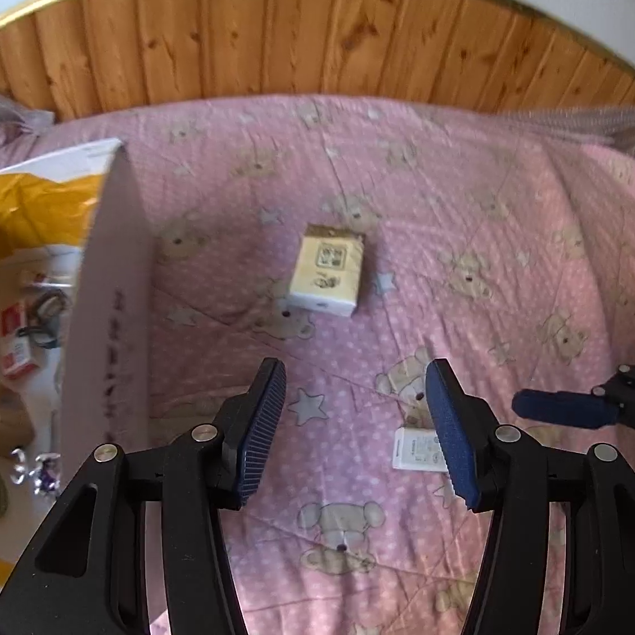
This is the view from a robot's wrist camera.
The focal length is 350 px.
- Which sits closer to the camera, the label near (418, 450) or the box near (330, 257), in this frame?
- The label is closest.
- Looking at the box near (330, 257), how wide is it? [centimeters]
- Roughly 5.3 centimeters.
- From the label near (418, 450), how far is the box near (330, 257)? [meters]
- It comes to 0.164 meters.
